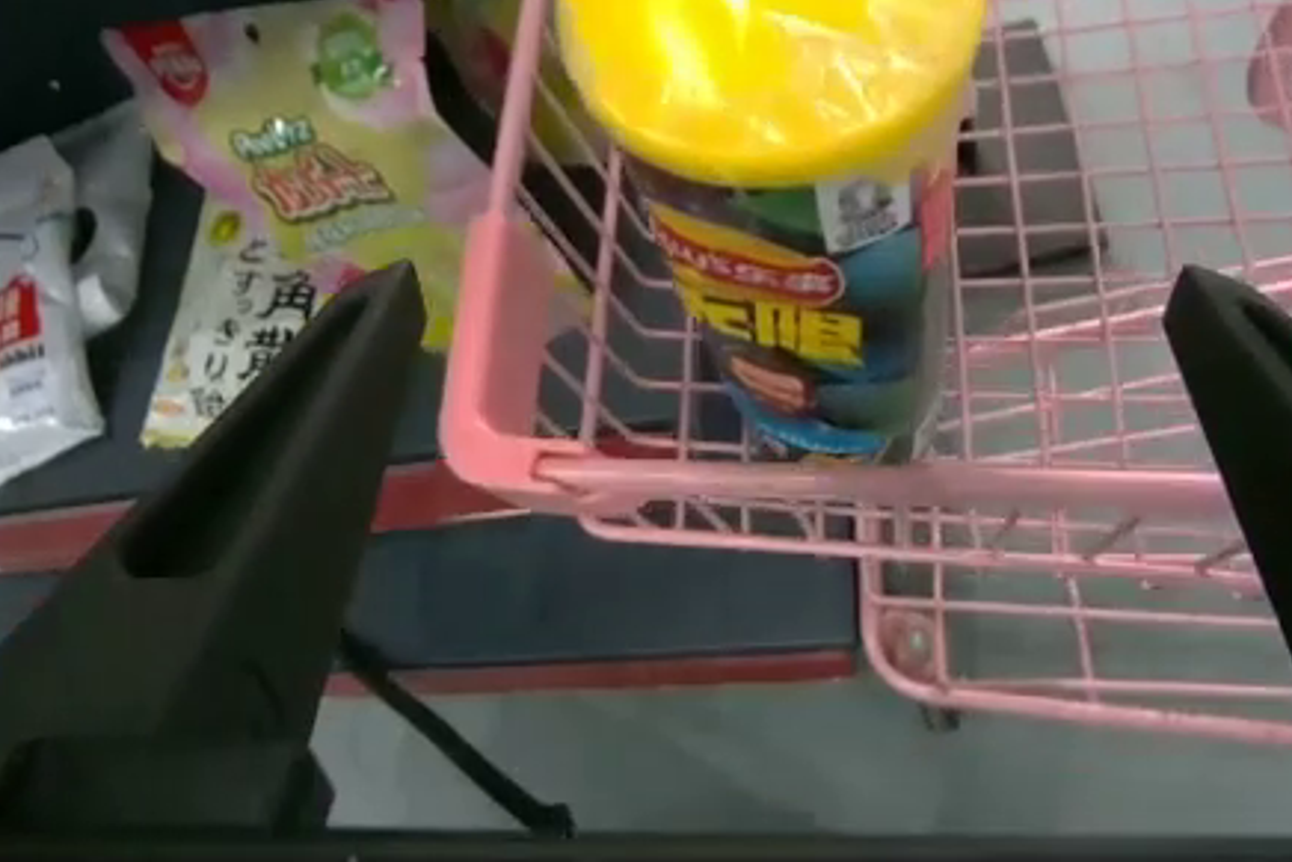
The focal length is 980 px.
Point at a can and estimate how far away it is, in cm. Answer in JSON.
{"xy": [780, 122], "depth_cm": 14.1}
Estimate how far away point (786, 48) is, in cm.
14.3
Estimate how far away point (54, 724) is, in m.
0.064
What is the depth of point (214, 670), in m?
0.073
